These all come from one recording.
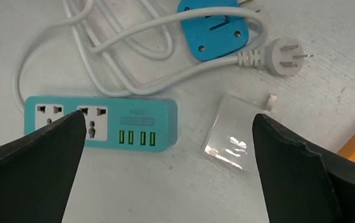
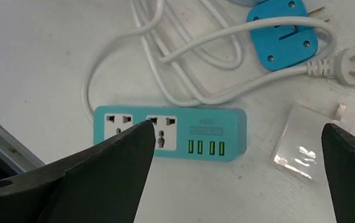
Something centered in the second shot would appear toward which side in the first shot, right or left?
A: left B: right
A
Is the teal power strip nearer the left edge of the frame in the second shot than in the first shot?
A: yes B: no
B
